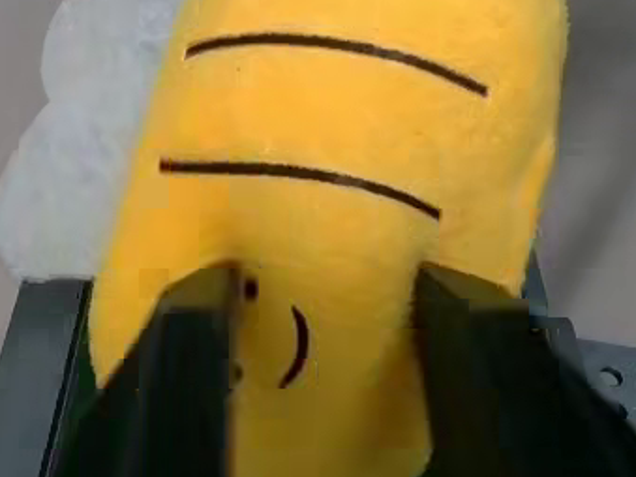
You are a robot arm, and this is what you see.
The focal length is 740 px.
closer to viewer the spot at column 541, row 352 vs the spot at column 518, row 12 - the spot at column 541, row 352
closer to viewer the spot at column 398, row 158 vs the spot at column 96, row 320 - the spot at column 398, row 158
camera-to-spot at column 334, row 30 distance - 10 cm
